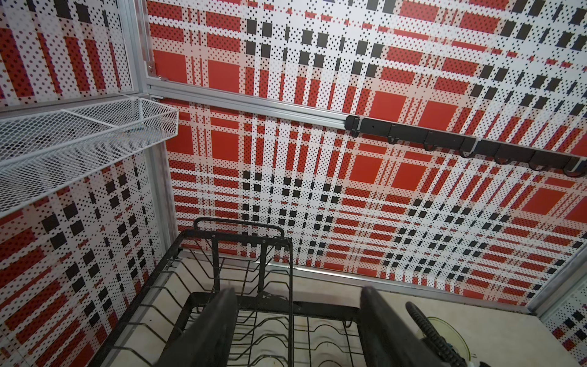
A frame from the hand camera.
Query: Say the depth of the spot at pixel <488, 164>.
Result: Estimated at 50.9 cm.
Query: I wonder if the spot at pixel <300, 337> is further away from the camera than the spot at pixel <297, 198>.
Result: No.
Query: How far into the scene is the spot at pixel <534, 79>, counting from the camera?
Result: The camera is 41.8 cm from the spot at pixel <534, 79>.
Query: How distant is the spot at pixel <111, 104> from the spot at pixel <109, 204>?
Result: It's about 19.6 cm.
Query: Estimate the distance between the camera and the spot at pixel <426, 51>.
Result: About 40.8 cm.
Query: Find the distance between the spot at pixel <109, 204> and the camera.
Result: Maybe 42.8 cm.
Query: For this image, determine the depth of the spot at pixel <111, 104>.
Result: Maybe 35.4 cm.
